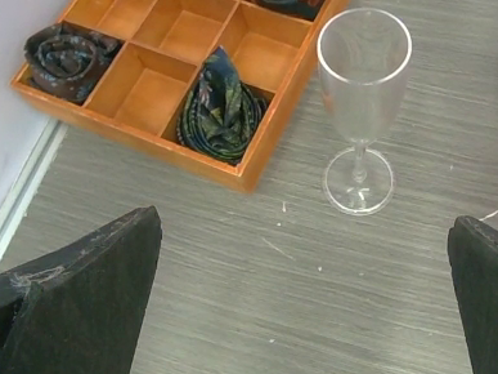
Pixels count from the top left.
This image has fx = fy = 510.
How far are you from the stem at (359, 174)? Measure from the fingertips. (Unit: millimetres)
=> 327
